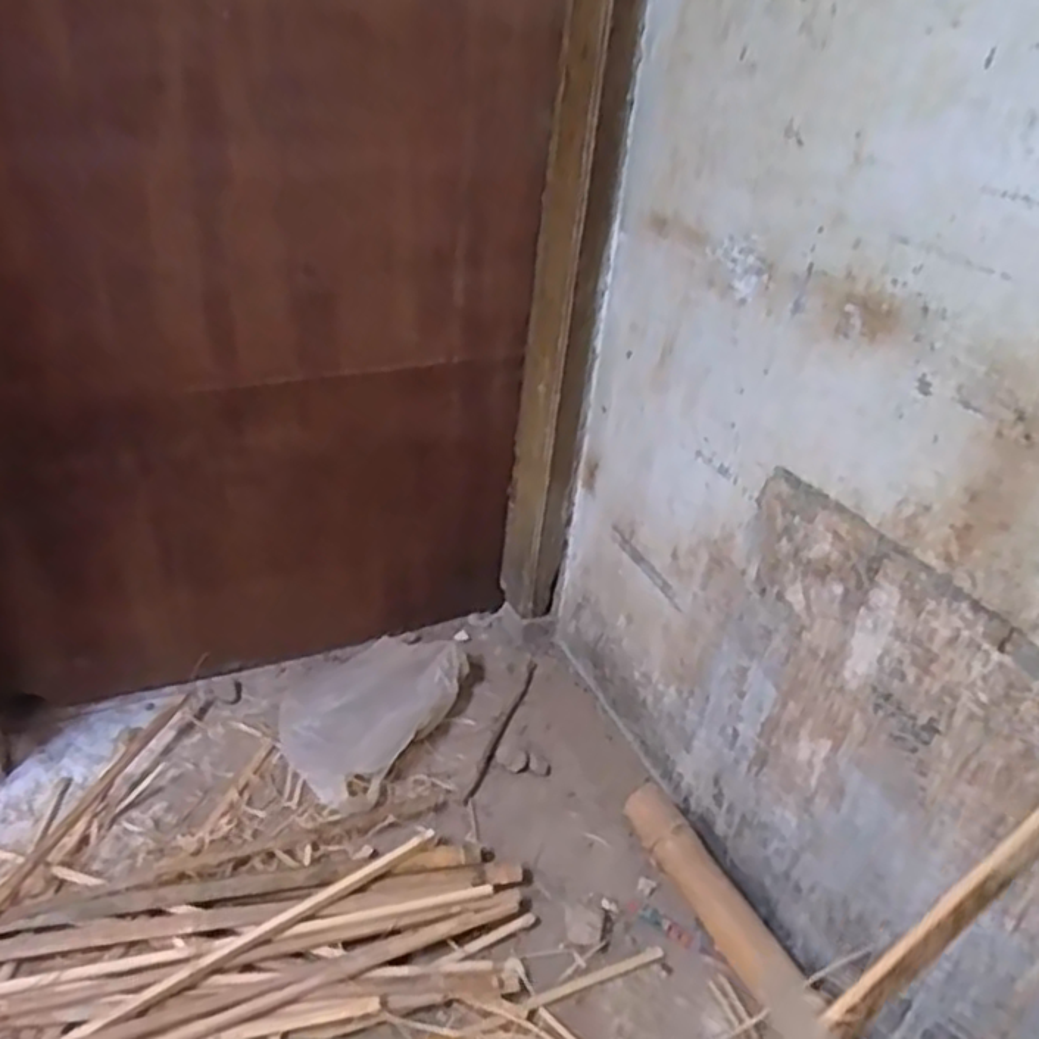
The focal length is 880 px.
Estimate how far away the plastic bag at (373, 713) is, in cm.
135.6
